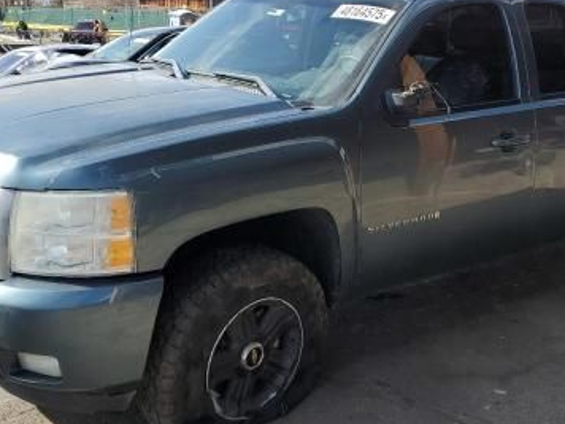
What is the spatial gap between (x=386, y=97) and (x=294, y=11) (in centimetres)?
92

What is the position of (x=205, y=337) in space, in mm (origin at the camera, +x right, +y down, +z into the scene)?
(-296, 485, 3007)

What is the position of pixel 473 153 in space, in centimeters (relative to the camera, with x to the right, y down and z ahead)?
(94, -29, 377)

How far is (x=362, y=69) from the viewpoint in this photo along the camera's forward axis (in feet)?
11.4

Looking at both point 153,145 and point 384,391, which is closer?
point 153,145

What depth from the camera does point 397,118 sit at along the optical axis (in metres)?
3.44

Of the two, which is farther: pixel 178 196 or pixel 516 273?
pixel 516 273

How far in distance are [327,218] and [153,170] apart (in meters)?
0.88

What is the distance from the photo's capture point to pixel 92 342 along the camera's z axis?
2687mm

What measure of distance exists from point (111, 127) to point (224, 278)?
0.72 m

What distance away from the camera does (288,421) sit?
3.42 m

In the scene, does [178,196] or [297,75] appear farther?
[297,75]

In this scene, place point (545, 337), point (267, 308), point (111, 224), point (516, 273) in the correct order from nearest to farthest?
point (111, 224)
point (267, 308)
point (545, 337)
point (516, 273)

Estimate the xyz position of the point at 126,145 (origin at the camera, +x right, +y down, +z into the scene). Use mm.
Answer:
(-563, -241, 2816)

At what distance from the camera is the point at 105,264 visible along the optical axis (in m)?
2.71

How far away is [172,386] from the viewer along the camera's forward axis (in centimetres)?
298

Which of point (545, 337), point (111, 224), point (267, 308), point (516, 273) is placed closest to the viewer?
point (111, 224)

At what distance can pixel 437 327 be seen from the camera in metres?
4.48

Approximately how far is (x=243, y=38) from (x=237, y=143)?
50.4 inches

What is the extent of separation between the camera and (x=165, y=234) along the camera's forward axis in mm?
2780

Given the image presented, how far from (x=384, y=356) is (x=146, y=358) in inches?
63.3

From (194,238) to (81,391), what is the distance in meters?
0.69

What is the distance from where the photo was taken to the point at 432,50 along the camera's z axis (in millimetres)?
3732
